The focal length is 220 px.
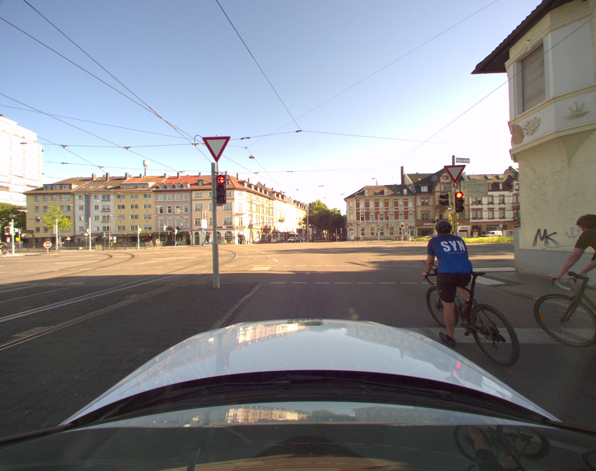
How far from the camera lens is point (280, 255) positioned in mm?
16226

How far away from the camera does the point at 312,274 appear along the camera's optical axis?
27.9 ft

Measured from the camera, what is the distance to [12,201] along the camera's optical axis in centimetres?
7489

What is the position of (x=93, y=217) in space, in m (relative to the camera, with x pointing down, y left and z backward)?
(-4.30, 54.95, -58.59)

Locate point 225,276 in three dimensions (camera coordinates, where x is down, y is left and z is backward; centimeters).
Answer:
(150, 274, -799)

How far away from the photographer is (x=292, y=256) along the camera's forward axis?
50.7 feet

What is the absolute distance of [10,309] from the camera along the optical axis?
4.60 metres

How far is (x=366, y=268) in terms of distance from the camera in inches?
391

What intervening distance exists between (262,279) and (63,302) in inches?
190

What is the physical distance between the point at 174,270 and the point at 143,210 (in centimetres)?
6079

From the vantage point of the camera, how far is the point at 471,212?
187ft

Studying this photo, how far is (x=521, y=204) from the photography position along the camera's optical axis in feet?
24.5

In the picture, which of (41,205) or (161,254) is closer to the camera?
(161,254)

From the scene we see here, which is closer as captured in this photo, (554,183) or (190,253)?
(554,183)

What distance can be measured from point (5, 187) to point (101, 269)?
109 m

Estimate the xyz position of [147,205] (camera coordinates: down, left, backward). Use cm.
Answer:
(-750, 4070, -5858)

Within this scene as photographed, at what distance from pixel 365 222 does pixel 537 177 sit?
5113cm

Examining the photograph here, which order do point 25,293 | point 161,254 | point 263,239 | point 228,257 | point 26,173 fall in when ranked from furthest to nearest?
1. point 26,173
2. point 263,239
3. point 161,254
4. point 228,257
5. point 25,293

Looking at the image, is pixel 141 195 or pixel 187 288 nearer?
pixel 187 288

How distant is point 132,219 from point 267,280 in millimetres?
67257

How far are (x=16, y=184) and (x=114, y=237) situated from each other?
5708 centimetres

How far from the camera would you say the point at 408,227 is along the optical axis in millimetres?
57240

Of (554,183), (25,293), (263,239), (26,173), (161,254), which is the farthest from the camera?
(26,173)
